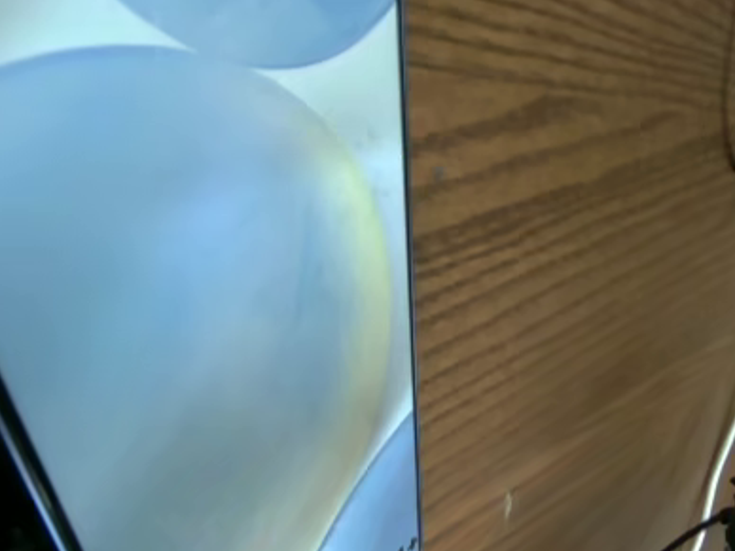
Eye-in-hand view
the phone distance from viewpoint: 7cm
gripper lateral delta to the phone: 3cm left
